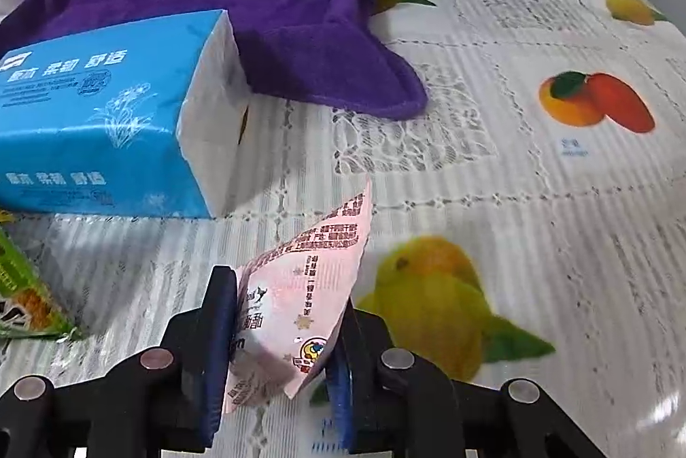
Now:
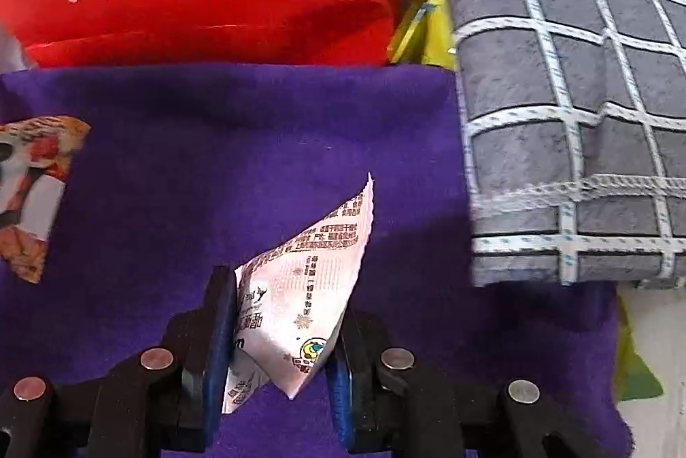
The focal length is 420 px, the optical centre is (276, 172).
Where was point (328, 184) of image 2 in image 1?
out of view
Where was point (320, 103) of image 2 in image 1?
out of view
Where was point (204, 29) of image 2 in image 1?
out of view
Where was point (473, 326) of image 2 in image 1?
out of view
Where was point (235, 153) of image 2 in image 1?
out of view
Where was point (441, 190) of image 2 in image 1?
out of view
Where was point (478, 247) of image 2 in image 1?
out of view
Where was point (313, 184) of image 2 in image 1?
out of view
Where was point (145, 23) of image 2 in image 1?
out of view
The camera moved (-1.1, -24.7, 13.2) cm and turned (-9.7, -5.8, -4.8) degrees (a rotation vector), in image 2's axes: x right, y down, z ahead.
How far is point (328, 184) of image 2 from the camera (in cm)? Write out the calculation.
In image 1: out of view, so can't triangulate
Depth: about 18.0 cm
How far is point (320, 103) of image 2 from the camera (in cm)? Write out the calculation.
In image 1: out of view, so can't triangulate
Depth: about 18.1 cm
